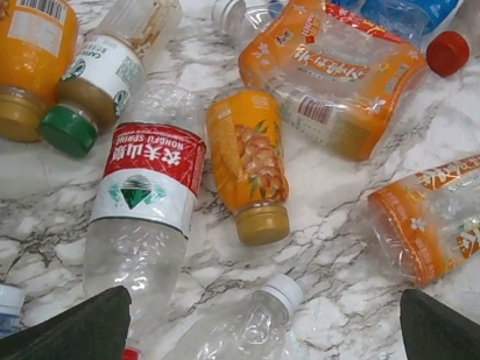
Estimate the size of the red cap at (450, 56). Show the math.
Actual size ≈ 3.8 cm
Edge pixels: (433, 40), (461, 67)
Apparent size = √((461 − 433)² + (67 − 40)²) = 39 px
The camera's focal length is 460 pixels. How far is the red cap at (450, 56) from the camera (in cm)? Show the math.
Depth = focal length × actual size ÷ apparent size = 460 × 3.8 ÷ 39 = 44.8 cm
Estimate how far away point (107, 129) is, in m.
0.39
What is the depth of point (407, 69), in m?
0.38
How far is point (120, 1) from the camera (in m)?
0.39
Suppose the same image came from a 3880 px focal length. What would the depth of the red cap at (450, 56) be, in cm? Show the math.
Depth = focal length × actual size ÷ apparent size = 3880 × 3.8 ÷ 39 = 378.1 cm
